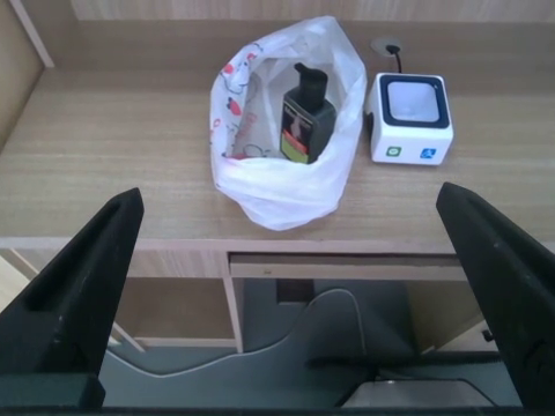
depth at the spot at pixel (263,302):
116 cm
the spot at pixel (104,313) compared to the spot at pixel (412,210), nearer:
the spot at pixel (104,313)
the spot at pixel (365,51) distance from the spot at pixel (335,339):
77 cm
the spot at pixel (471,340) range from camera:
91 cm
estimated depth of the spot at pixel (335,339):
110 cm
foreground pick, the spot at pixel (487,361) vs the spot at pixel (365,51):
the spot at pixel (365,51)
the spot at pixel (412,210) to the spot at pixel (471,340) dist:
58 cm
